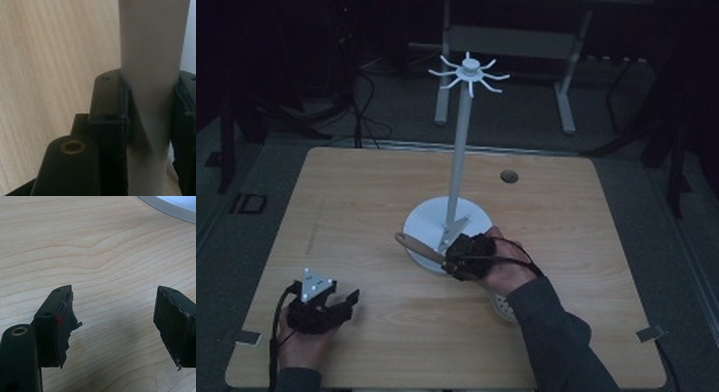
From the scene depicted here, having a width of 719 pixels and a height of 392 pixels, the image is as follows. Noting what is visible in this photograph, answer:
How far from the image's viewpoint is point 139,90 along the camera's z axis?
89 mm

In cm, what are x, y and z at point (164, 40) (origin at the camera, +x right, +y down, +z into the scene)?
(1.7, -1.4, 7.8)

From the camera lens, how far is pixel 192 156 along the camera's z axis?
0.077 m

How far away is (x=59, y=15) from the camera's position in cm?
19.5

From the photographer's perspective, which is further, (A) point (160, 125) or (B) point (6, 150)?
(B) point (6, 150)

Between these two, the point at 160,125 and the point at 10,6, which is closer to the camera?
the point at 160,125

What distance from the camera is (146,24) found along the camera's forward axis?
2.99 inches

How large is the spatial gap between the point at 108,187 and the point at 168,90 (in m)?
0.031

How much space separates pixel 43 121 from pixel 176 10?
0.413 feet

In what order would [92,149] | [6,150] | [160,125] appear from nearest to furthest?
[92,149] → [160,125] → [6,150]

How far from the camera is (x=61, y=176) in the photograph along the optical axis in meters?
0.064

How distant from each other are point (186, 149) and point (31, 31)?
0.448ft

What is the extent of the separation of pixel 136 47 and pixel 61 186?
39 millimetres

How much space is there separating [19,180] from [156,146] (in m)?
0.102

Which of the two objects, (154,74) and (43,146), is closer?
(154,74)

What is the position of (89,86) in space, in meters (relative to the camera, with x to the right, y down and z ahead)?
(-0.005, -0.007, 0.190)

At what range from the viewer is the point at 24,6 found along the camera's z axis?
0.635 feet

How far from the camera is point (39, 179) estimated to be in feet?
0.207

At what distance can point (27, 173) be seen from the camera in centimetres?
17.9

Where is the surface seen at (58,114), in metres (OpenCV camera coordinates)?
(-0.022, 0.009, 0.186)

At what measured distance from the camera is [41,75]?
18.8 cm

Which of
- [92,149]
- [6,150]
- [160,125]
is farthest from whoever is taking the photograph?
[6,150]

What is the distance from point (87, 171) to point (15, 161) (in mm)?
124
